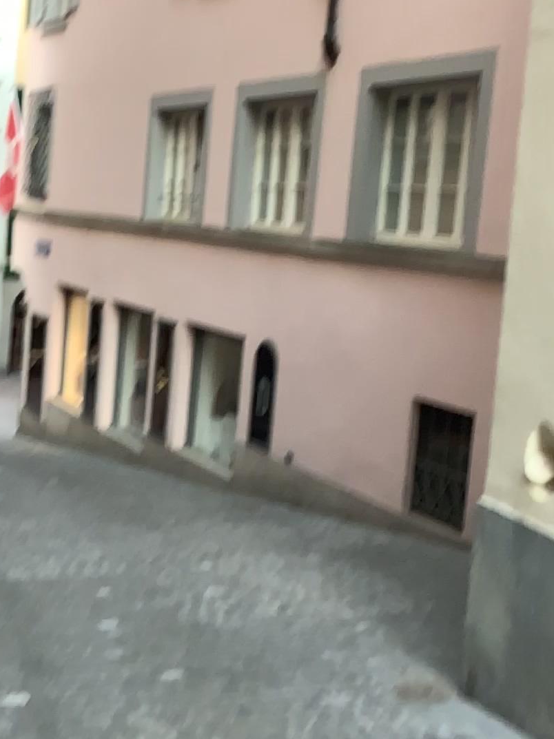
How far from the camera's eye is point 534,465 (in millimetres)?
4575

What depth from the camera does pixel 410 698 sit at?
484cm

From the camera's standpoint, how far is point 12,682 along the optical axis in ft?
15.8

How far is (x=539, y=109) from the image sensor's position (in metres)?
4.57

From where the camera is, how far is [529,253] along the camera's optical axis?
4685 millimetres

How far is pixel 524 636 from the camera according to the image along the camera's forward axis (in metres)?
4.61

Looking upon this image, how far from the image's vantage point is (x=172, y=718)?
4505mm

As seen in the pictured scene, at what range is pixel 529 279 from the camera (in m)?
4.69

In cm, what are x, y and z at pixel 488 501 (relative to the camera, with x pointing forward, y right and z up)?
(490, 92, -58)

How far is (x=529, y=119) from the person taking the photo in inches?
182
